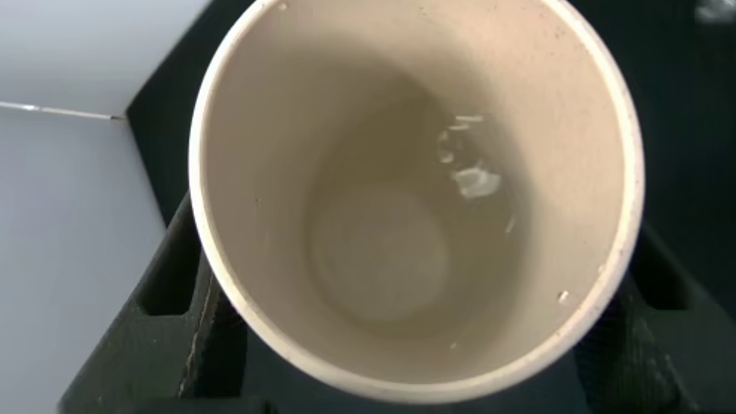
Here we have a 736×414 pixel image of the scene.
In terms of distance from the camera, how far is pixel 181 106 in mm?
512

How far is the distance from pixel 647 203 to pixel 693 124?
47 mm

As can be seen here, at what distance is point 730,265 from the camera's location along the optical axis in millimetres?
246

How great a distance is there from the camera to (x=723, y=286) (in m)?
0.25

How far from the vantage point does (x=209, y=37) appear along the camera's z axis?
48.6cm

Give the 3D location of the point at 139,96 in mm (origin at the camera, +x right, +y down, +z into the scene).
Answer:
(-272, -132, 556)

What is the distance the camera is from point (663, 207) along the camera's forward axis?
262mm

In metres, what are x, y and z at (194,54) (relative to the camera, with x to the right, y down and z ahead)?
(-0.185, -0.163, 0.499)

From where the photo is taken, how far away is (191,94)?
0.50m

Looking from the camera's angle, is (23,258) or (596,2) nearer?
(596,2)

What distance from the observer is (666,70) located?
0.26 metres

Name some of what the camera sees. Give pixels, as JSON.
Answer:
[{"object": "beige cup", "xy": [414, 167]}]

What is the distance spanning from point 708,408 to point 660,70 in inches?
9.74

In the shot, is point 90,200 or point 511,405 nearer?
point 511,405

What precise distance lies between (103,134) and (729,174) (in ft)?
1.88

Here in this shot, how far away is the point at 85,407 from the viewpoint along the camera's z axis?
0.213 feet

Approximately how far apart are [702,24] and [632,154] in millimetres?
241

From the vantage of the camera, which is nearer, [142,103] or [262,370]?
[262,370]
